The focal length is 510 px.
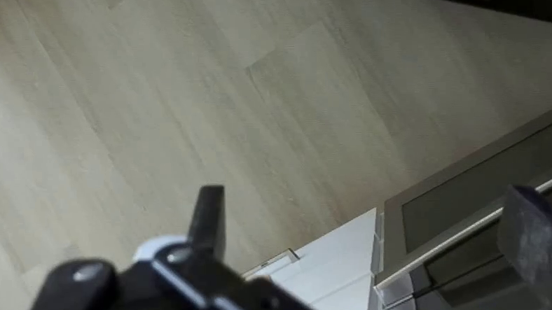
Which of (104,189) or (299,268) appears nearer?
(299,268)

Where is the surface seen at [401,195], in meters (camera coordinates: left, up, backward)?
(-0.258, -0.083, -1.063)

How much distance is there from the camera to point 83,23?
1.397 meters

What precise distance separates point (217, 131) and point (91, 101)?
37.8cm

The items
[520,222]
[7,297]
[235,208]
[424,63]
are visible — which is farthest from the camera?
[7,297]

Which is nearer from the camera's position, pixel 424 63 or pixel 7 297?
pixel 424 63

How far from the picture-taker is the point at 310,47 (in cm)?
127.1

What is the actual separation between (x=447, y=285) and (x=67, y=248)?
1228mm

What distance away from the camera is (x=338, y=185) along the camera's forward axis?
4.230ft

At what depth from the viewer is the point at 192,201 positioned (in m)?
1.382

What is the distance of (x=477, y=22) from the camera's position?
118.1 centimetres

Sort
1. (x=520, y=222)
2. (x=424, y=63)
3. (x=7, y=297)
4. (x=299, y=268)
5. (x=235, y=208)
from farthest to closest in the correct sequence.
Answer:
1. (x=7, y=297)
2. (x=235, y=208)
3. (x=424, y=63)
4. (x=299, y=268)
5. (x=520, y=222)

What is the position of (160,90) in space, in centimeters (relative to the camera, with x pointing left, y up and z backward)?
(31.2, 17.4, -137.2)

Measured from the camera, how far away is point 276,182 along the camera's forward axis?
132.5 centimetres

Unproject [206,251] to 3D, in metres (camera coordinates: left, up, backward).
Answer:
(0.017, -0.023, -0.122)

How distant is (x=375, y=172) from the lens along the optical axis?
1.266 metres

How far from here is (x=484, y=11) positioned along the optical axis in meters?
1.176

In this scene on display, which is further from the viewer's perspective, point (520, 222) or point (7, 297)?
point (7, 297)

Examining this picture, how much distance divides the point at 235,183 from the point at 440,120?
53.4cm

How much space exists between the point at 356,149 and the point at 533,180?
2.382 feet

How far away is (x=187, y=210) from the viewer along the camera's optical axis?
138.7cm

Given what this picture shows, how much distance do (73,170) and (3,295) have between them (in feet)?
1.536

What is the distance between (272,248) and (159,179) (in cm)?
36.0
